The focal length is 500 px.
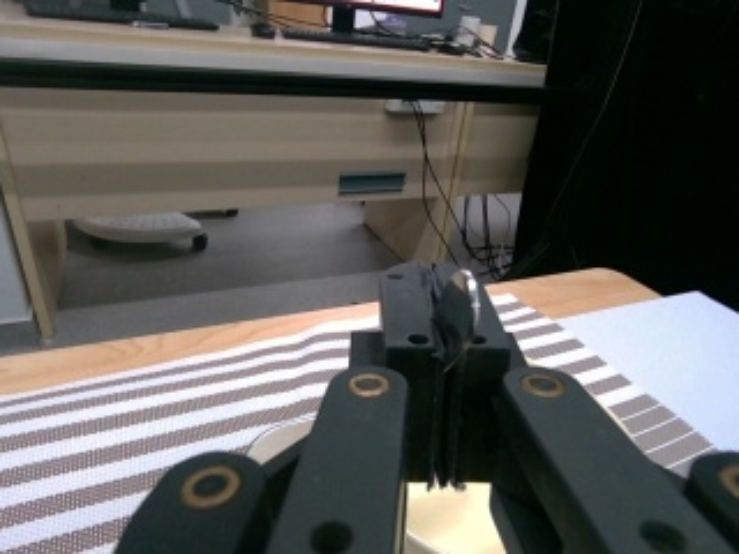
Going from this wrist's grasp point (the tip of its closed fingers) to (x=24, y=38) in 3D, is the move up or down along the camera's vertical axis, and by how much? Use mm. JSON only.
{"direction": "up", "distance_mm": 465}

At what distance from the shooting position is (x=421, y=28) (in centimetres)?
169.1

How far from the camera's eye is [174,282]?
1597 mm

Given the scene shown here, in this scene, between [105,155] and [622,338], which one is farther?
[105,155]

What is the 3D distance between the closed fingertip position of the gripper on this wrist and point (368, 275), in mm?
1646

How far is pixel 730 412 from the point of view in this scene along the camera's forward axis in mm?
334

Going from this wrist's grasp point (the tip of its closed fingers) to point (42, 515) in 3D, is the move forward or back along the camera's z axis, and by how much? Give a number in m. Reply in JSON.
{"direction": "forward", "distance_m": 0.111}

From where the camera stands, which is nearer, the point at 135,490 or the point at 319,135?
the point at 135,490

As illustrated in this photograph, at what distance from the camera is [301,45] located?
47.10 inches

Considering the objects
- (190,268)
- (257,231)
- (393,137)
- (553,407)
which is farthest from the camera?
(257,231)

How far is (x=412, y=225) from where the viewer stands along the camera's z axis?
1799 mm

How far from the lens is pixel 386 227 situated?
1975 millimetres

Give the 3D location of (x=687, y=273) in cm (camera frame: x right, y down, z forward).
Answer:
(80.9, -0.9, 125.8)

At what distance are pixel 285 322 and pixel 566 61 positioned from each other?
1.103m

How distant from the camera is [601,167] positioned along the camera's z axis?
4.275 feet

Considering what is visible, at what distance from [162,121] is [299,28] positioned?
53.4 cm

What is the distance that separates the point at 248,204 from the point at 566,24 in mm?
903

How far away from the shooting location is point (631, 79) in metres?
1.198

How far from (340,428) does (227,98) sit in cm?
126.0

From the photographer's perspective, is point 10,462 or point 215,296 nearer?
point 10,462

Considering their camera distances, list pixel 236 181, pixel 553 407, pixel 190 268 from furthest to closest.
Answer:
pixel 190 268 > pixel 236 181 > pixel 553 407

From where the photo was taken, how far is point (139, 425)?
27.4 cm

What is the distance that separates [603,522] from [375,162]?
4.694 feet

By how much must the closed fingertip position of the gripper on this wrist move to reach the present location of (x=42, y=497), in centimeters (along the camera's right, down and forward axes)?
(-16.3, 9.5, 11.9)

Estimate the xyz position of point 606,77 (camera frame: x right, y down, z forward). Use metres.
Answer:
(0.569, -0.480, 1.190)

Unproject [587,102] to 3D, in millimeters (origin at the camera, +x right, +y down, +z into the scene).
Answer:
(541, -432, 1230)

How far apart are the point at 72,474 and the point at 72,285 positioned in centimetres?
149.7
